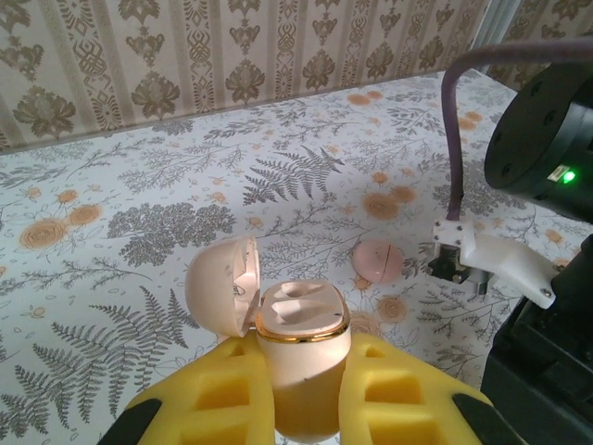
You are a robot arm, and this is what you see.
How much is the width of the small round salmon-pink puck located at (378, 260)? 52mm
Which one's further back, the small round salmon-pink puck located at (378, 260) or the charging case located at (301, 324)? the small round salmon-pink puck
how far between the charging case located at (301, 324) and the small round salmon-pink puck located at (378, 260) 287mm
